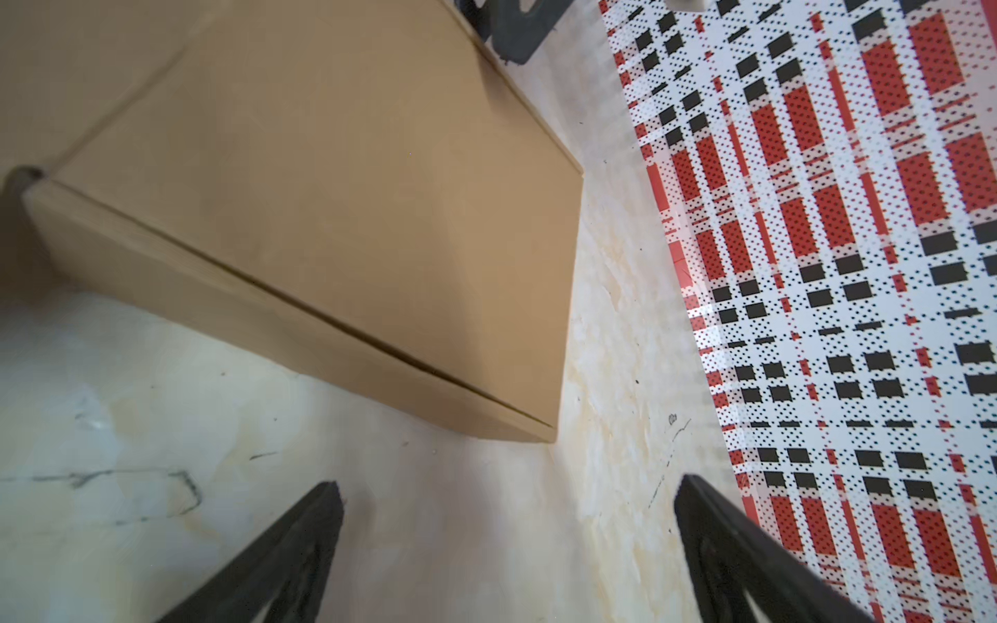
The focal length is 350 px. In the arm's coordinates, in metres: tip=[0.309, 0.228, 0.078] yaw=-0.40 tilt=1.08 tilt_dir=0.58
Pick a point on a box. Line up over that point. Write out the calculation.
Box: at (323, 198)
Going straight down, the gripper lands at: (377, 485)
Gap right in the image ≈ -0.052 m
Gap up in the image ≈ 0.075 m
Image right, in the arm's axes = (cos(yaw), sin(yaw)) = (cos(-0.40), sin(-0.40)) = (0.921, -0.389)
Image up, in the arm's axes = (-sin(yaw), cos(yaw)) = (0.389, 0.921)
Move = gap right * image right + gap up * image up = -0.052 * (0.921, -0.389) + 0.075 * (0.389, 0.921) = (-0.019, 0.089) m
New position = tip + move = (0.309, 0.228) + (-0.019, 0.089) = (0.290, 0.317) m
Length of the move = sqrt((-0.019)^2 + 0.089^2) = 0.091 m
Lined up already (within 0.02 m)? 0.091 >= 0.02, so no
